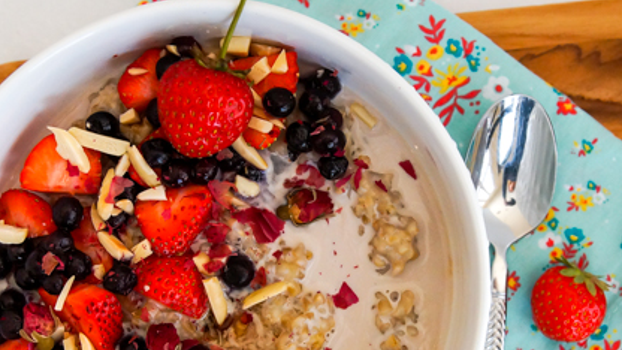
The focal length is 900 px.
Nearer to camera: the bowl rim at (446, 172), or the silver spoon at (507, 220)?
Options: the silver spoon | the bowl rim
the bowl rim
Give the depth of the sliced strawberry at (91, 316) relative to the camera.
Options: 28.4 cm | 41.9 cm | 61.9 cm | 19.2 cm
28.4 cm
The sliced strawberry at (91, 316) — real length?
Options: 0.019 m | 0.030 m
0.030 m
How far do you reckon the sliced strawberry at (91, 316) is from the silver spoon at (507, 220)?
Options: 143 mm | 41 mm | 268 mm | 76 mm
143 mm
